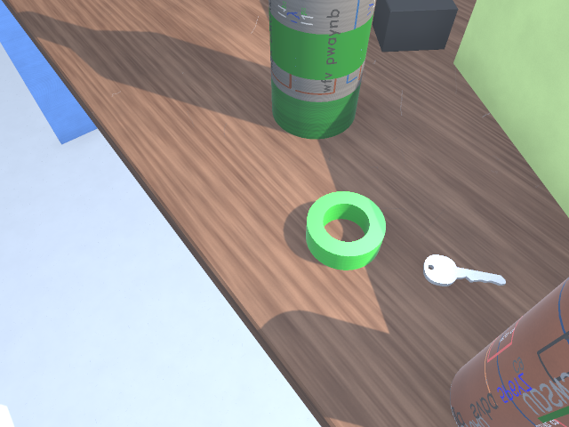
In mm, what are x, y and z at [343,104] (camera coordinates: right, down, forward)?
(48, -88, 340)

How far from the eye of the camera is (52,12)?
0.481m

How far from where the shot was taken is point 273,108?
0.370 m

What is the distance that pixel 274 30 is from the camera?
305mm

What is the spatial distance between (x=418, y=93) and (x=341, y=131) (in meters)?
0.093

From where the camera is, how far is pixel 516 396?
0.563 ft

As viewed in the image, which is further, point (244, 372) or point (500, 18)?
point (244, 372)

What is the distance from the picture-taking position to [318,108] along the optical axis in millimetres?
336

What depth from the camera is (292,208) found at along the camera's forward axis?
0.319 m

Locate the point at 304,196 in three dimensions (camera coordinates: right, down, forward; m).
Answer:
(0.015, -0.013, 0.326)

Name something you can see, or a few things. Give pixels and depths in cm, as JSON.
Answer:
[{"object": "key", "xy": [452, 272], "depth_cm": 28.4}]

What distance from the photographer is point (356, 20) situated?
28.3cm

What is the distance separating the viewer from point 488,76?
0.377m

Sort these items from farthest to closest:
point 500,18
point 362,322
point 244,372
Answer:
1. point 244,372
2. point 500,18
3. point 362,322

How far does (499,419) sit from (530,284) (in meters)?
0.124

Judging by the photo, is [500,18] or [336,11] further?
[500,18]

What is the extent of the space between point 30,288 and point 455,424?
1.210 metres

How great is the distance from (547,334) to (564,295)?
0.016 metres
